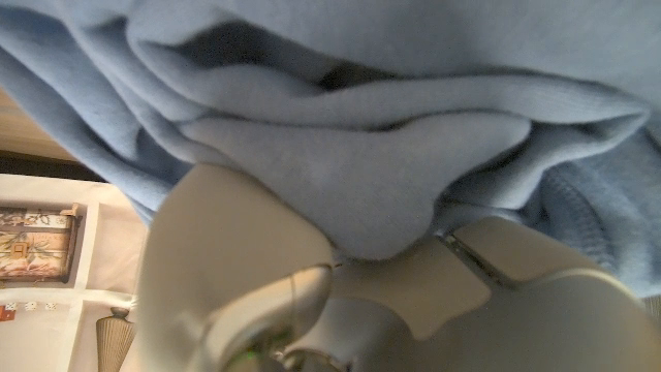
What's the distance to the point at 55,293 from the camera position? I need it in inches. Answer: ~16.2 in.
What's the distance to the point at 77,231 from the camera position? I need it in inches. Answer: ~16.8 in.
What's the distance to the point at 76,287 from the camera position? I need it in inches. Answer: ~16.4 in.
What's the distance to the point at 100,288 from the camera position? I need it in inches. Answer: ~16.6 in.
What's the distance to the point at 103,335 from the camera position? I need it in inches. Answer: ~16.1 in.
